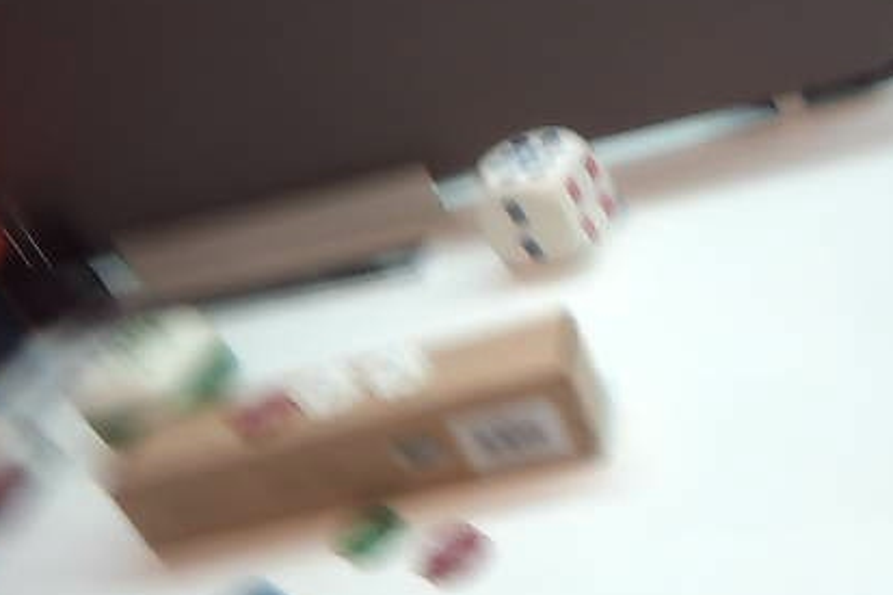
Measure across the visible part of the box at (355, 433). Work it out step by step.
Physical size: about 8.7 cm
Endpoints: (340, 364), (371, 503)
Apparent size = sqrt((371 - 340)^2 + (503 - 364)^2) = 142 px
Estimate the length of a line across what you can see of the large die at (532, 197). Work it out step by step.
Physical size: about 10.7 cm
Endpoints: (479, 211), (611, 178)
Apparent size = sqrt((611 - 479)^2 + (211 - 178)^2) = 136 px
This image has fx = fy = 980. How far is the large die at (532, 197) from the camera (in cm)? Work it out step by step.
Depth = focal length * physical size / apparent size = 980 * 10.7 / 136 = 77.1 cm
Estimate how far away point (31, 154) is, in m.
0.999
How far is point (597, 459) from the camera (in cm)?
54.4
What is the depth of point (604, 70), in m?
0.832
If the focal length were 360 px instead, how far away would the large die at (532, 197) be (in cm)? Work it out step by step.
Depth = focal length * physical size / apparent size = 360 * 10.7 / 136 = 28.3 cm
